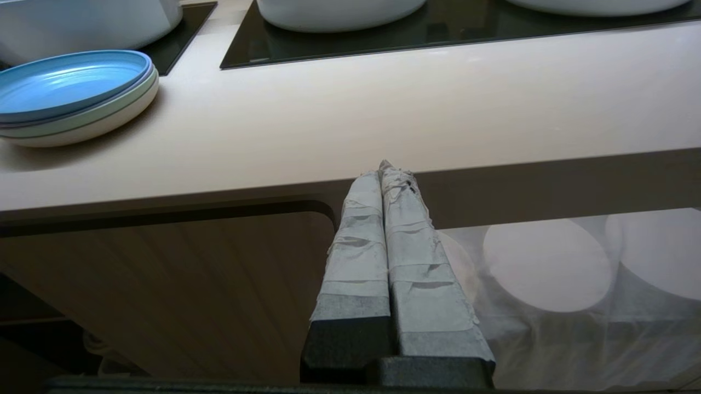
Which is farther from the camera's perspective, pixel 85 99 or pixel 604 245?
pixel 604 245

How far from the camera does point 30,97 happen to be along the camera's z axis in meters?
0.447

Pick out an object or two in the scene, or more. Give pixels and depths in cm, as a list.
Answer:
- pale fluted cabinet door [181, 284]: 42.5 cm

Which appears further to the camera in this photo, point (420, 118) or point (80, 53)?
point (80, 53)

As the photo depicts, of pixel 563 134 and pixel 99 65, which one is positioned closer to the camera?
pixel 563 134

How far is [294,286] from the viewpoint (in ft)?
1.423

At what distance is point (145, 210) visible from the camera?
341 millimetres

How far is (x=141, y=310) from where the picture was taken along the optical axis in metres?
0.471

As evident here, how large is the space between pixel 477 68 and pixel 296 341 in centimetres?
48.1

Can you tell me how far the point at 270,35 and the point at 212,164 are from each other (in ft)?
1.117

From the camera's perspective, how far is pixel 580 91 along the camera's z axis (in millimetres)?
395

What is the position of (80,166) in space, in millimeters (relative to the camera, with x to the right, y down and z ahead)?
(-292, -34, 367)

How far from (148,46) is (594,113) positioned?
68.3 cm

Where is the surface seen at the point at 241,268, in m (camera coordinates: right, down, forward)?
(-0.130, 0.081, 0.403)

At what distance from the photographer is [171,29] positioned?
2.043 feet

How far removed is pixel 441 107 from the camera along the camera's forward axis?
392 millimetres

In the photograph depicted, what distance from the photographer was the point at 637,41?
0.469 m

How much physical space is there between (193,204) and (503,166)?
0.953 feet
